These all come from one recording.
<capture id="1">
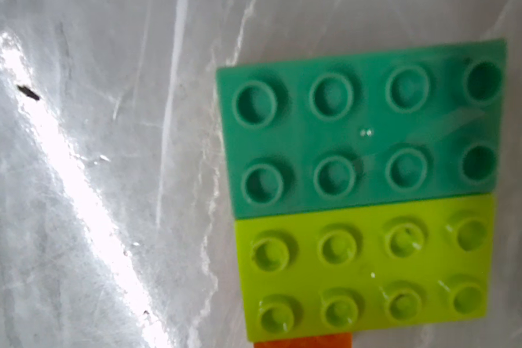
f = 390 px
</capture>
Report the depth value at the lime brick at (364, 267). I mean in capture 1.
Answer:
roughly 96 millimetres
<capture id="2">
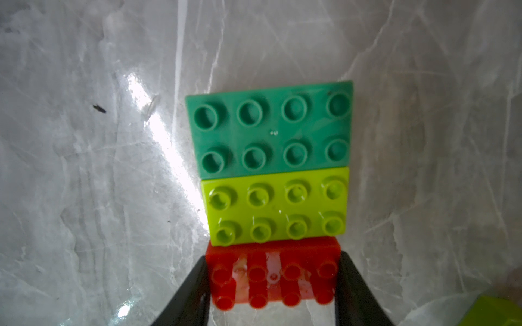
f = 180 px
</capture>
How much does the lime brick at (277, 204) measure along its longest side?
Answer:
roughly 60 millimetres
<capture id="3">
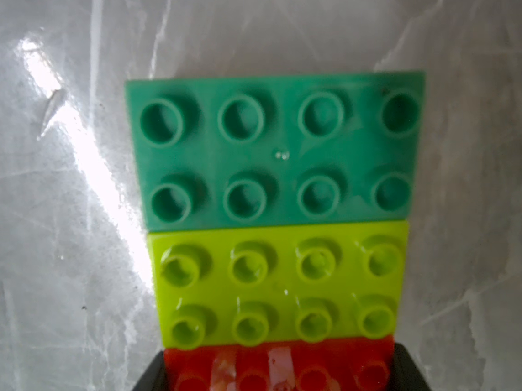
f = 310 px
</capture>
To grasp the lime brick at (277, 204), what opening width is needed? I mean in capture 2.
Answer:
roughly 29 millimetres
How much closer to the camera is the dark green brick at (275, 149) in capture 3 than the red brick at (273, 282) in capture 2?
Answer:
22 millimetres
